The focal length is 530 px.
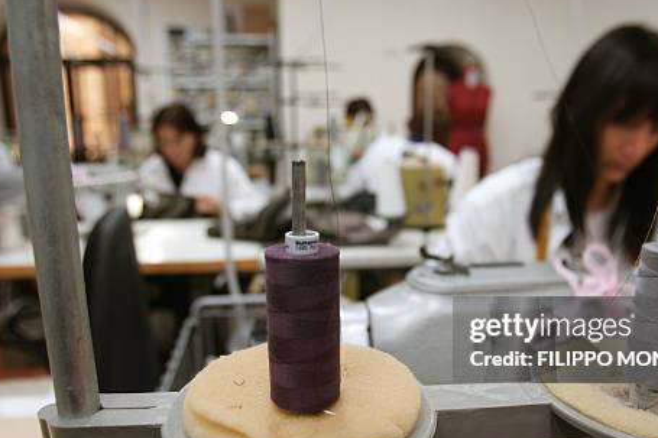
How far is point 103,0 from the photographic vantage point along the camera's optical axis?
18.2ft

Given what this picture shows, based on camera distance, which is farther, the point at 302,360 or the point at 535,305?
the point at 535,305

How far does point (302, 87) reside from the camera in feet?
7.55

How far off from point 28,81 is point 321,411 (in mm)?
262

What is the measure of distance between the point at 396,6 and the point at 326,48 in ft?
12.4

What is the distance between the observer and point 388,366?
404 millimetres

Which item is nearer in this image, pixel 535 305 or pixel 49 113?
pixel 49 113

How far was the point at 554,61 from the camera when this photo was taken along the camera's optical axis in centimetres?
79

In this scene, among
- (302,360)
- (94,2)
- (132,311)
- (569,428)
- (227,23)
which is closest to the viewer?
(302,360)

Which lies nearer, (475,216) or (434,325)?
(434,325)

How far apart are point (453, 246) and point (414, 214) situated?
0.62 m

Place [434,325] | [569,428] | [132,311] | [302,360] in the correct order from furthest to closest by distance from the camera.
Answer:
[132,311] > [434,325] > [569,428] > [302,360]

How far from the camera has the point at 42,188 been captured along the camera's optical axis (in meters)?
0.34

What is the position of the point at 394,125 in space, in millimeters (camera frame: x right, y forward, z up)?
(527, 4256, 748)

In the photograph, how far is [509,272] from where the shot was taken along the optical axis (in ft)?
2.08

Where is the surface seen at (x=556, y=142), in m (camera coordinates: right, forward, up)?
(0.44, 1.01, 0.15)

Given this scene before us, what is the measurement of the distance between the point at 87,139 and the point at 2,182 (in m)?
1.36

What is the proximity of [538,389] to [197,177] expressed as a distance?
2780 millimetres

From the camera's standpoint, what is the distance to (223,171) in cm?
123

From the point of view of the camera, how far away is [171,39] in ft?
18.8

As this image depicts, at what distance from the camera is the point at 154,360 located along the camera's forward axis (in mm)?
1176

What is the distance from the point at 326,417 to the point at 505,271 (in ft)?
1.27

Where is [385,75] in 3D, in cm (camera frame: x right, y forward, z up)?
(47, 435, 116)
